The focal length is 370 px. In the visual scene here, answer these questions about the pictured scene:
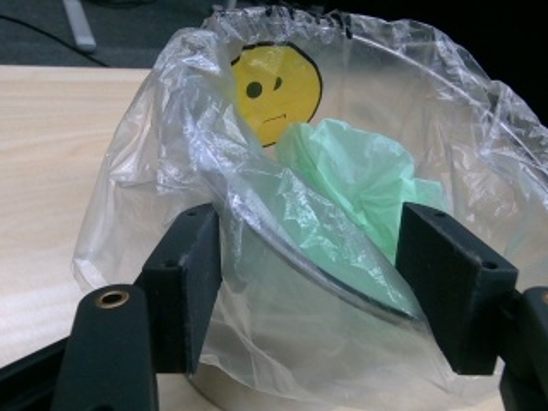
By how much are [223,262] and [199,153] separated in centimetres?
2.9

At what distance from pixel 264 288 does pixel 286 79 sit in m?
0.142

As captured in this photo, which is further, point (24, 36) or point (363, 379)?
point (24, 36)

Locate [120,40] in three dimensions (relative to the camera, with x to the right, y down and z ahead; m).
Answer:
(-0.696, -0.751, 1.686)

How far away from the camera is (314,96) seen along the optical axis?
0.704 feet

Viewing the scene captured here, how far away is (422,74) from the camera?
201 millimetres

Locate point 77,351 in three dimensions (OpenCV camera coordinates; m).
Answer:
(-0.028, 0.021, 0.054)

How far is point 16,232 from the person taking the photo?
0.236 m

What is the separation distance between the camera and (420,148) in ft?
0.690

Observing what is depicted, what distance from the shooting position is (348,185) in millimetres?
197

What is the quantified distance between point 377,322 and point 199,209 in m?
0.051

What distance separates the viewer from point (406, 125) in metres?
0.213

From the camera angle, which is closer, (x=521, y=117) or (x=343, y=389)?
(x=343, y=389)

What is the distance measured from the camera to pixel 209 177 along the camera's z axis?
94 millimetres

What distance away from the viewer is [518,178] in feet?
0.569

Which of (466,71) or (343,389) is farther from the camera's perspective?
(466,71)

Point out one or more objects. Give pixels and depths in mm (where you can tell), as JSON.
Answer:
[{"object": "crumpled green bag", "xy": [360, 172], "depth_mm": 198}, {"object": "clear bag", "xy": [173, 163]}]

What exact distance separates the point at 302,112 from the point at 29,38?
161.3 cm
